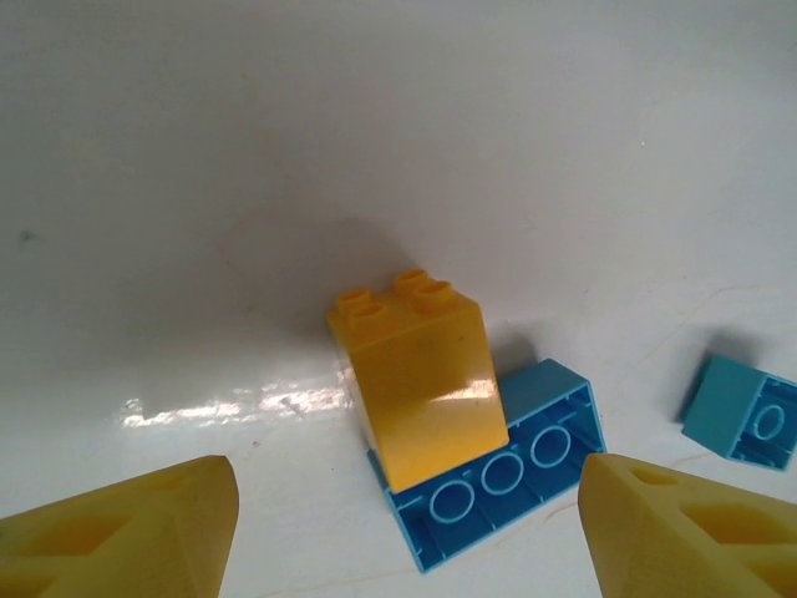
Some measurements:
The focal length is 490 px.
In this image, the depth of the yellow brick @ (417,374) is roughly 10.8 cm.
In the wrist view, the vertical jog that puts the tool tip in line with the yellow brick @ (417,374) is 1.0 cm up.
